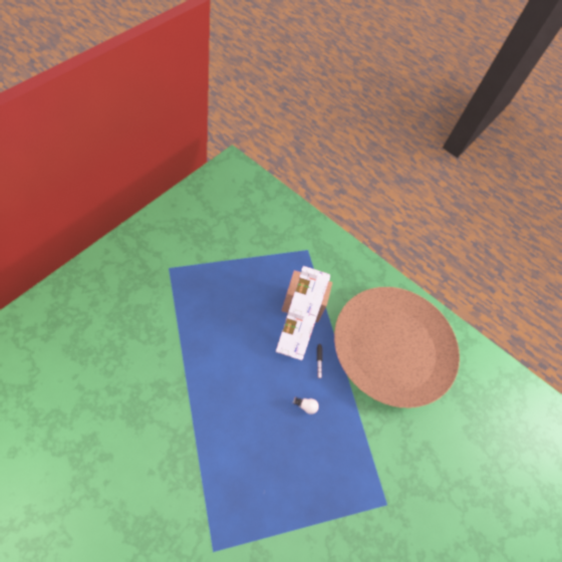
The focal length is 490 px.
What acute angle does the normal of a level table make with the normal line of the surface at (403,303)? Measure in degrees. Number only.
29
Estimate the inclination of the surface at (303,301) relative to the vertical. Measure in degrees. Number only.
46
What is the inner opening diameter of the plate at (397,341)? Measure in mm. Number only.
214
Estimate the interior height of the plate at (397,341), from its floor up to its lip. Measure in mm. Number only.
20
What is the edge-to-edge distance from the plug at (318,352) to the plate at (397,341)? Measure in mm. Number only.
24
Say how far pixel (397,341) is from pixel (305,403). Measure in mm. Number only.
205
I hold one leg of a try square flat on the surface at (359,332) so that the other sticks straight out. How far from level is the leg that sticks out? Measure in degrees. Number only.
90
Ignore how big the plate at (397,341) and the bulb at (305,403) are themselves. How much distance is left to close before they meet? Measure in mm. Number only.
65
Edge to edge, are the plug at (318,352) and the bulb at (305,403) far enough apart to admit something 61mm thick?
No.
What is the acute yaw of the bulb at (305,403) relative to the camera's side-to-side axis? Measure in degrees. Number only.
19
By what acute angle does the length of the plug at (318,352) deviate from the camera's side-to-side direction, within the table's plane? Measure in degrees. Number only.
88
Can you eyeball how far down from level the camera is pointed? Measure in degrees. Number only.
59
